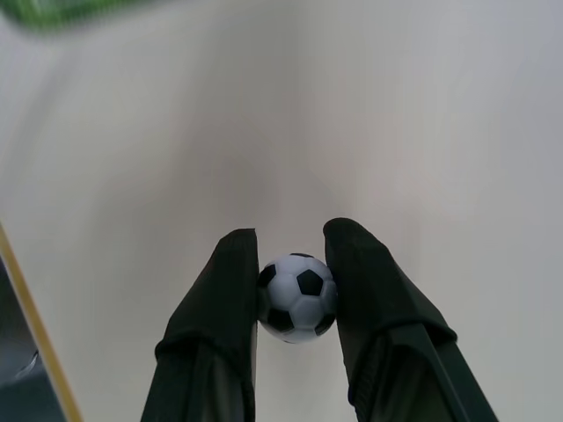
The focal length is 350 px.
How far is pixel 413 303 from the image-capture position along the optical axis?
0.063 metres

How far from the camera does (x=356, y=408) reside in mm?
70

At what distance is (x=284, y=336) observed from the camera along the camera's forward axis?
0.079 meters

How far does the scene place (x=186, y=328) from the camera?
0.204ft

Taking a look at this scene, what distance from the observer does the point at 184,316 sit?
0.211 ft

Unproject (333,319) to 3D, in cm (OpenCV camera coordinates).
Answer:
(1.3, 2.6, 8.2)

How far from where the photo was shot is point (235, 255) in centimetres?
7.6

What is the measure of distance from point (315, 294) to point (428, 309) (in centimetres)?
2.4

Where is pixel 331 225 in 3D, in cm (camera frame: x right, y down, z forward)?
(1.4, 0.4, 9.0)

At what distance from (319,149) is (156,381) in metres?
0.116

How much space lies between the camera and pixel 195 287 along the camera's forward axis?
0.069 m

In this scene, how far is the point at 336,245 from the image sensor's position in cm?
8.4

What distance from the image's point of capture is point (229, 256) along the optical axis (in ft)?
0.248

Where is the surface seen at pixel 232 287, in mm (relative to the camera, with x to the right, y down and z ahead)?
(-9, 15, 67)
